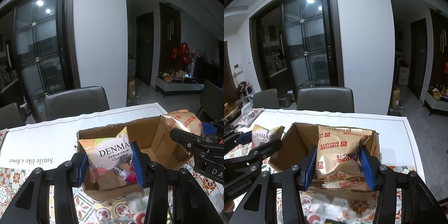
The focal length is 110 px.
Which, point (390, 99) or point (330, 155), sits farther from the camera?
point (390, 99)

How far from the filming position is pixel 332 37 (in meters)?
1.053

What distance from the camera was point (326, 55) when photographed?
121.8 cm

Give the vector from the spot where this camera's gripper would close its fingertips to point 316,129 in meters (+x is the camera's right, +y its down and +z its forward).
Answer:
(-0.058, 0.002, 0.156)

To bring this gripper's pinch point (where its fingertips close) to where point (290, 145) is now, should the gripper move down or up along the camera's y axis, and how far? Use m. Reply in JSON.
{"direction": "down", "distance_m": 0.052}

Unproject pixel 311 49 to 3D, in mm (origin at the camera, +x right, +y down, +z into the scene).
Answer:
(-329, -837, 1213)

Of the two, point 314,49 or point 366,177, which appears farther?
point 314,49

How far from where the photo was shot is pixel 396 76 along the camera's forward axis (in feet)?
9.439

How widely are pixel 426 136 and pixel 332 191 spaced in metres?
1.662

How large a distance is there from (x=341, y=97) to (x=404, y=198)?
22.90 inches

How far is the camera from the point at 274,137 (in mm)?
135

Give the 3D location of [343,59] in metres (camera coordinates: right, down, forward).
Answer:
(0.080, -0.606, 1.118)

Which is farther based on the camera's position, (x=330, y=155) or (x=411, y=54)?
(x=411, y=54)

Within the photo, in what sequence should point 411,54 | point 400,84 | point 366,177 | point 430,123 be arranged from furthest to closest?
point 400,84 > point 411,54 > point 430,123 > point 366,177

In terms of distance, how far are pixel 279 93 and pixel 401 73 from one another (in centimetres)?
339.4

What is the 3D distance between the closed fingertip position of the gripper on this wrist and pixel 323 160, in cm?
4.2

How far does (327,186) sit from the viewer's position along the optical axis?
3.27 inches

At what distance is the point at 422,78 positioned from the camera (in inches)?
71.91

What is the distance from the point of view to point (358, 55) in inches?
41.27

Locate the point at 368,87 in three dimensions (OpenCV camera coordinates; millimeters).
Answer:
(400, -303, 1241)

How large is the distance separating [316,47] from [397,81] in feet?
9.231

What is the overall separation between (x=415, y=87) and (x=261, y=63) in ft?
11.842

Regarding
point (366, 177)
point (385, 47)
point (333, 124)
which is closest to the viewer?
point (366, 177)

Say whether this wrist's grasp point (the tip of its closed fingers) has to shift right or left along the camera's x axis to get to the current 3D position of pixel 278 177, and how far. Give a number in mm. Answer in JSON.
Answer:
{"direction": "left", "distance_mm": 52}

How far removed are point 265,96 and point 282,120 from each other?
0.425 meters

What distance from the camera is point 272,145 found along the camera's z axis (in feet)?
0.401

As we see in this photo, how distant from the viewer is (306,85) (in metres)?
1.556
